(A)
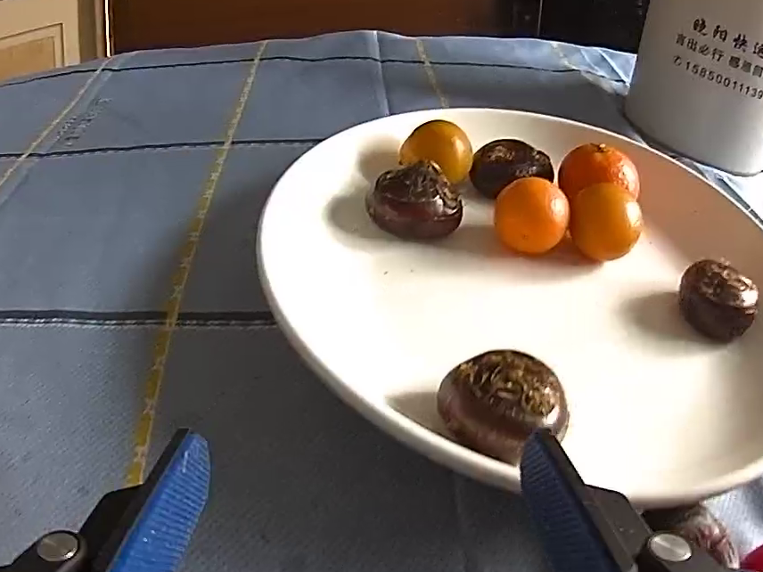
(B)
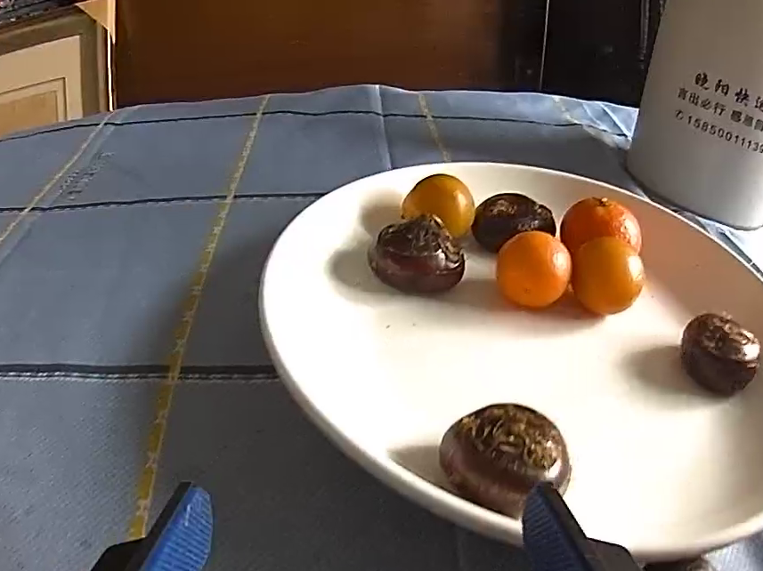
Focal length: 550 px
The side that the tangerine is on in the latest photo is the right.
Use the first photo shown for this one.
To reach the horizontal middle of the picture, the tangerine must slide left.
